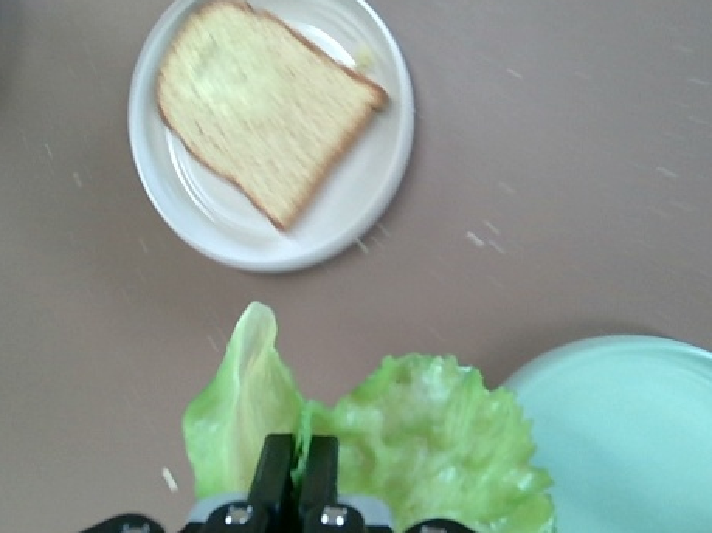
Find a ruffled green lettuce leaf and give the pixel.
=> (425, 447)
